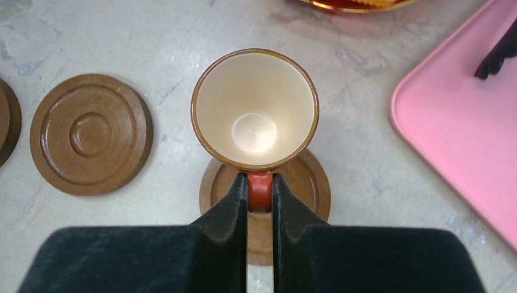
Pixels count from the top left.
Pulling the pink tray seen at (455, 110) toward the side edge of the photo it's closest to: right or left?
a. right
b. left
a
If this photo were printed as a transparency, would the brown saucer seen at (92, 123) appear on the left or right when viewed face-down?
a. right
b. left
a
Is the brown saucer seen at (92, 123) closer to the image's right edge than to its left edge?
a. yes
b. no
b
